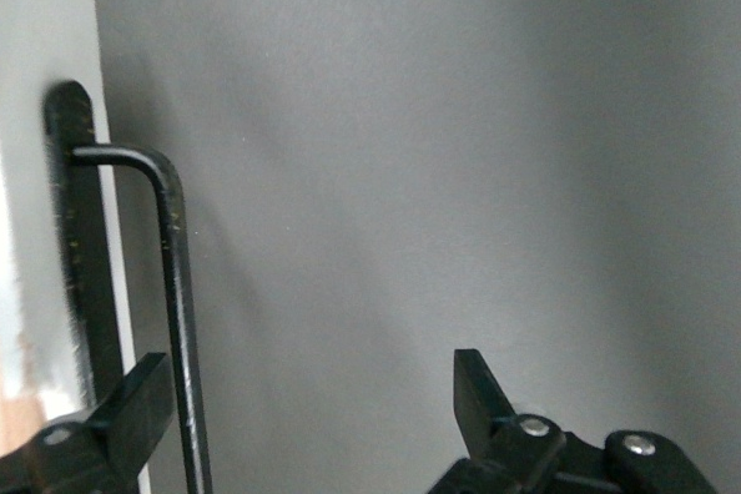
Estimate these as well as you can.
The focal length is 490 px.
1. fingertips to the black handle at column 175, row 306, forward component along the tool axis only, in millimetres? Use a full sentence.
The axial distance from the jaws to the black handle at column 175, row 306 is 13 millimetres.
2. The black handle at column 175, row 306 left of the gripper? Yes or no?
yes
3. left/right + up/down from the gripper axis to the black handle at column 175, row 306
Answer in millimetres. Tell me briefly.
You'd move 52 millimetres left and 23 millimetres up.
